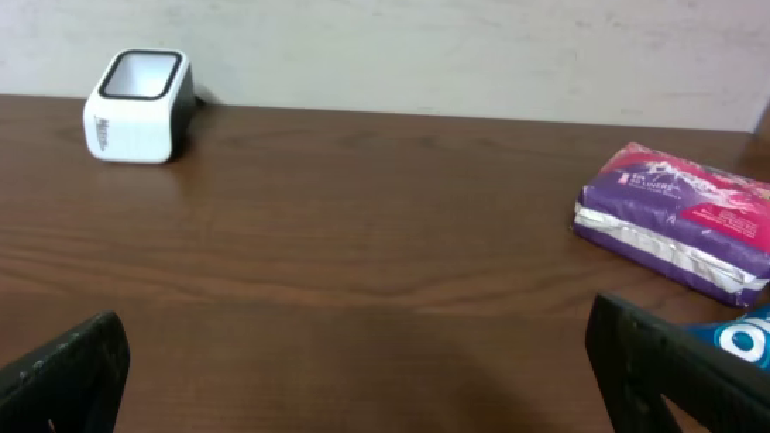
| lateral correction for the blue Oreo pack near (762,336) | right |
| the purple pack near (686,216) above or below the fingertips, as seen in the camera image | above |
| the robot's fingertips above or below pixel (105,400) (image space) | above |
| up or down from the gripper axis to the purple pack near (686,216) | down |
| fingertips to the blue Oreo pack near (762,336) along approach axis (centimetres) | 13.5 |
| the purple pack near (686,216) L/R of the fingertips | right |
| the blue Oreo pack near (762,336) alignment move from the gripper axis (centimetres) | right by 24.6 and down by 12.6 |
